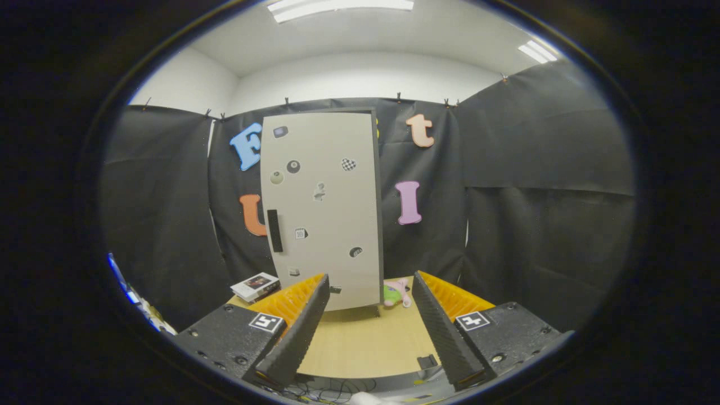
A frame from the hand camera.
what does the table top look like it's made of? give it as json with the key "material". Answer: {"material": "wood"}
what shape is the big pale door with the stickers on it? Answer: it's a tall upright rectangle.
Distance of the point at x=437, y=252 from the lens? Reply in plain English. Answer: Its depth is about 1.37 m.
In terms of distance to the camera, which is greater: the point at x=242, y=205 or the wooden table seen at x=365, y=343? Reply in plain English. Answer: My answer is the point at x=242, y=205.
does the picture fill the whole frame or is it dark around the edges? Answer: it's dark around the edges, with the view showing inside a rounded fisheye shape.
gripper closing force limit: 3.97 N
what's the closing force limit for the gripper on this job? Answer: the gripper's closing force limit is 3.97 N.
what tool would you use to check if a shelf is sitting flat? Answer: a spirit level
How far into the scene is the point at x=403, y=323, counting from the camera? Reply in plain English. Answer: 0.67 m.
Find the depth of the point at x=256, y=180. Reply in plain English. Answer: About 1.25 m from the camera.
